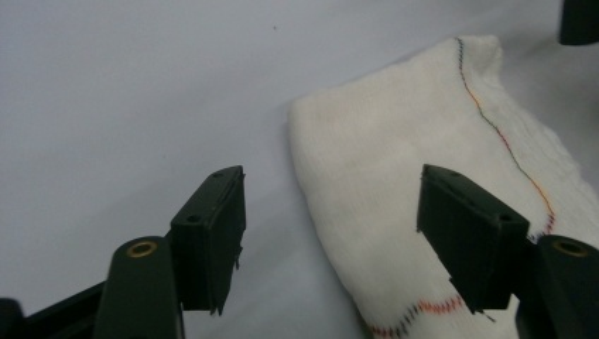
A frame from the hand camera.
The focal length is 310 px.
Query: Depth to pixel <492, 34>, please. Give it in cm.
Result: 22.1 cm
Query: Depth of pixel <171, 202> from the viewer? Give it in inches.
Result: 5.6 in
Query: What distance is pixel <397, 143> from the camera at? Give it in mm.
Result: 170 mm
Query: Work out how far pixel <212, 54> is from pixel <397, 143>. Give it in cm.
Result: 12.2 cm
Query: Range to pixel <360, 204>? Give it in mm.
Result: 152 mm
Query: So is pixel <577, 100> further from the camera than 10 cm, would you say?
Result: yes
